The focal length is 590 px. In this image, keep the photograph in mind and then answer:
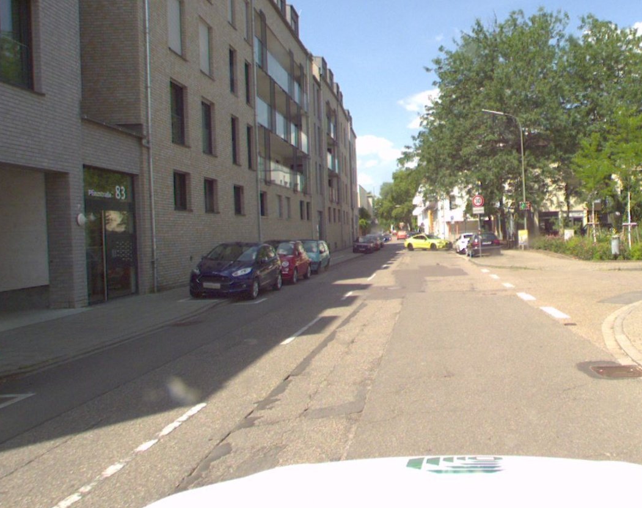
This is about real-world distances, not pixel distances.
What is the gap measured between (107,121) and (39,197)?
4116mm

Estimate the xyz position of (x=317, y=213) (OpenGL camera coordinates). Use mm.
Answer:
(165, 2965, -43906)

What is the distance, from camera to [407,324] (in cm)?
976

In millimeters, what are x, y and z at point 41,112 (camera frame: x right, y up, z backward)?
(-5535, 2907, -13683)

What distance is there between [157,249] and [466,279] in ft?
30.5

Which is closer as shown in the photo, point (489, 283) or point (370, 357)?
point (370, 357)

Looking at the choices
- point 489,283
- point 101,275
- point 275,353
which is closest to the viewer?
point 275,353

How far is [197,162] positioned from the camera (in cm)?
2194

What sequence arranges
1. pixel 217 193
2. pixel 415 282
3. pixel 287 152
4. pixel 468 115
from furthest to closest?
pixel 468 115
pixel 287 152
pixel 217 193
pixel 415 282

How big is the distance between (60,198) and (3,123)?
2.33 m

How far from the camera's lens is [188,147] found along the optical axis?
2117cm

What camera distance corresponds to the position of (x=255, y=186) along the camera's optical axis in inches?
1136

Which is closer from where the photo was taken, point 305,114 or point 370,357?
point 370,357

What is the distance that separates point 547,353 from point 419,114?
40204 mm

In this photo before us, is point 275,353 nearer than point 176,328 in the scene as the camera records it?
Yes

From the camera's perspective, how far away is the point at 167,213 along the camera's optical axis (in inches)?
766

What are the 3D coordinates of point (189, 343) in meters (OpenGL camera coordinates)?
(-1.86, -1.33, -9.70)

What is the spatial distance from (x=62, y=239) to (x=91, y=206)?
1569mm

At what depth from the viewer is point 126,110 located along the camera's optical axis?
18.0m

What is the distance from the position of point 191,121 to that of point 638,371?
718 inches

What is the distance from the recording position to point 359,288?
1711 centimetres

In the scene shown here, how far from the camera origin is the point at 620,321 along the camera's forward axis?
8736 mm

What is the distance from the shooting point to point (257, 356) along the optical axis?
26.2 feet
